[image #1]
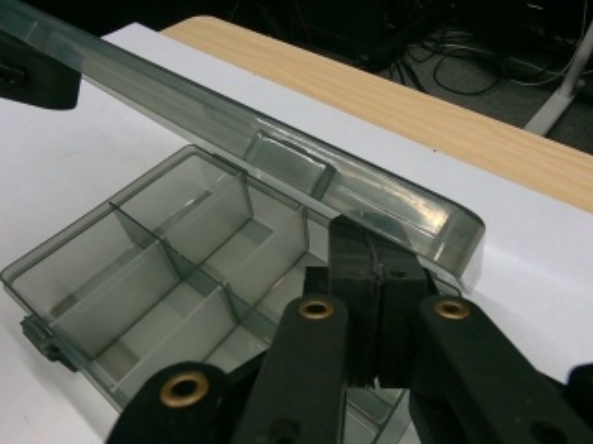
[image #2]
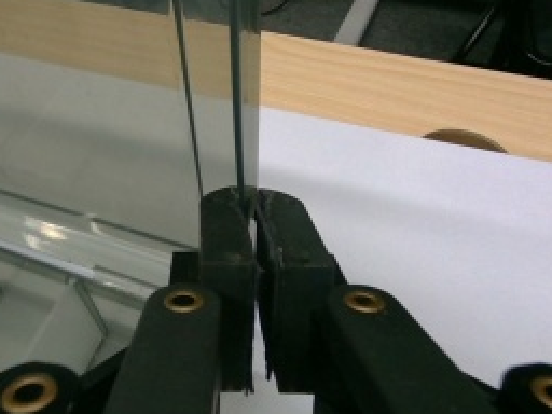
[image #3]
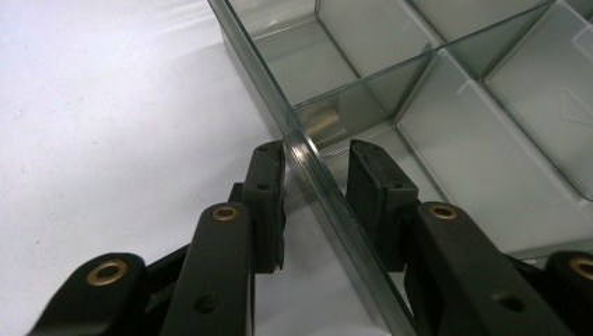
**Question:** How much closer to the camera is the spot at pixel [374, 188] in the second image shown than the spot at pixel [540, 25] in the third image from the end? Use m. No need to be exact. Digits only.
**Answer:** 1.37

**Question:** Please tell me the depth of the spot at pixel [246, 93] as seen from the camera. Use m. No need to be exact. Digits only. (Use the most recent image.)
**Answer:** 0.13

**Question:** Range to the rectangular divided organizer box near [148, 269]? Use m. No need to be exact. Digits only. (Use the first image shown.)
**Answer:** 0.22

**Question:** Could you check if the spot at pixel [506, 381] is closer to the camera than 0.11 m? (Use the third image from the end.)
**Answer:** Yep.

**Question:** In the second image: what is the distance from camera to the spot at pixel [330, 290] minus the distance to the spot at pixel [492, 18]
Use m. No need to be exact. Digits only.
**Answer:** -0.75

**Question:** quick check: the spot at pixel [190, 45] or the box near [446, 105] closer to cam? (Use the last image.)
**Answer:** box near [446, 105]

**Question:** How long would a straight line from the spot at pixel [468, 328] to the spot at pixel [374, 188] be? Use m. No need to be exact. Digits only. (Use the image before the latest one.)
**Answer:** 0.07

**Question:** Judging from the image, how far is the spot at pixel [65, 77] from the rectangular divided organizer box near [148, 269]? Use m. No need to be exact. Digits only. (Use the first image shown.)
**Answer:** 0.10

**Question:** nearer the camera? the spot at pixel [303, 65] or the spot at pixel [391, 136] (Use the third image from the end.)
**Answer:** spot at pixel [391, 136]

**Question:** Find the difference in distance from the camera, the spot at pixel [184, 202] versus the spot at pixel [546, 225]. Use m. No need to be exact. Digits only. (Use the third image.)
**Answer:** 0.03

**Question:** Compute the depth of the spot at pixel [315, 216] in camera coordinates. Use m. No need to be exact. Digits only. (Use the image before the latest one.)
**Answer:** 0.20

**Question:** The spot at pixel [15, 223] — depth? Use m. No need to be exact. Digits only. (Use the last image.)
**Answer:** 0.10

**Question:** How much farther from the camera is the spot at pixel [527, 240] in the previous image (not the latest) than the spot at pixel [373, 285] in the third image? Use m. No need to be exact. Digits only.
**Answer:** 0.13

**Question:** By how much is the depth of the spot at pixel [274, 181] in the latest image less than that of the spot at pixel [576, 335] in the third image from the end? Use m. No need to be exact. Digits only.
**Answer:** 0.13

